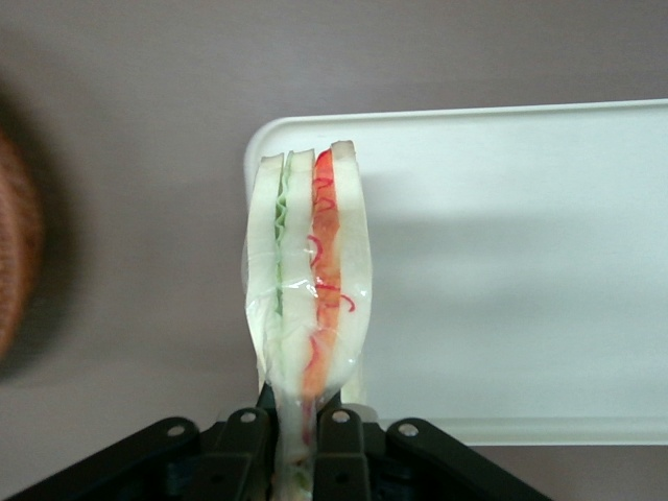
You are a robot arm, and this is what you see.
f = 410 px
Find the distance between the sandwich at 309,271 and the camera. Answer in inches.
6.4 in
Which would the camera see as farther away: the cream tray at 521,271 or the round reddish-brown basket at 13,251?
the cream tray
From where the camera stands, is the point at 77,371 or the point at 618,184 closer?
the point at 618,184
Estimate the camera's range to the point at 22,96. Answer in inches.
11.6 in
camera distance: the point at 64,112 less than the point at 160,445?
no
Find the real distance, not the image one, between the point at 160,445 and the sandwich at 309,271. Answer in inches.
3.1 in
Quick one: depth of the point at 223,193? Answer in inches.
12.0 in
